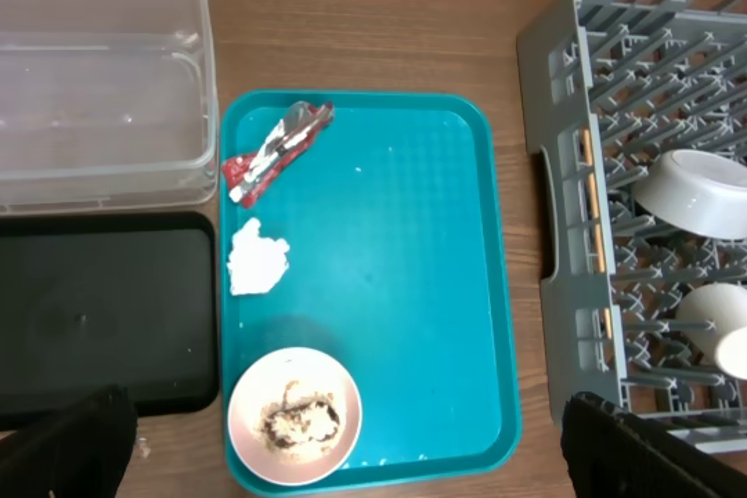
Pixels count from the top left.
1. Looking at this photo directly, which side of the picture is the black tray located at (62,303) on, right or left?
left
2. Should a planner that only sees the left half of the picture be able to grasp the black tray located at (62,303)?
yes
